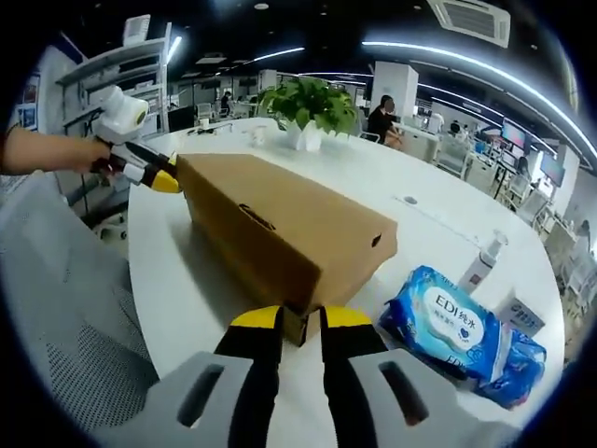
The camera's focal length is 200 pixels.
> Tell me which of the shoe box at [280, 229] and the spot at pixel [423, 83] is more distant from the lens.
My answer is the spot at pixel [423, 83].
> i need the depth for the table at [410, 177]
About 0.614 metres.
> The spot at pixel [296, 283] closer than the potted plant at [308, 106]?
Yep
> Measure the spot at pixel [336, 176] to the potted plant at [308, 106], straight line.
approx 0.277 metres
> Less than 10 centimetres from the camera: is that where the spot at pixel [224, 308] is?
Nope
